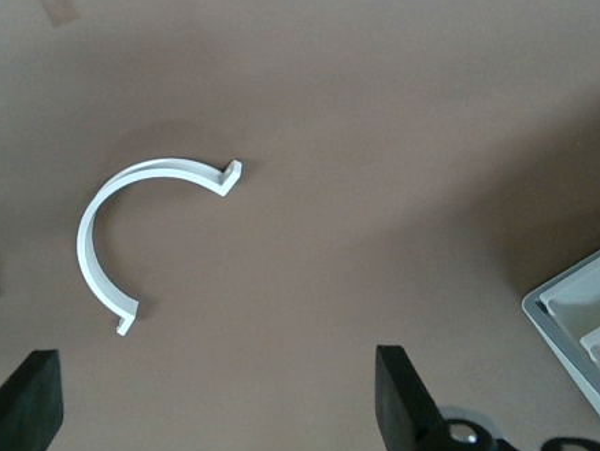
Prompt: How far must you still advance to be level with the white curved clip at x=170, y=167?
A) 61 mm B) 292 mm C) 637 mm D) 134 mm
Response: B

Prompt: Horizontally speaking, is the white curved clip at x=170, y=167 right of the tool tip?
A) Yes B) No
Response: B

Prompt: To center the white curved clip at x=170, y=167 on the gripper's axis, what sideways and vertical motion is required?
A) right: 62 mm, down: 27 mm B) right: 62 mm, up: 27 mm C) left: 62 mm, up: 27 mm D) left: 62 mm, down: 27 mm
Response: C

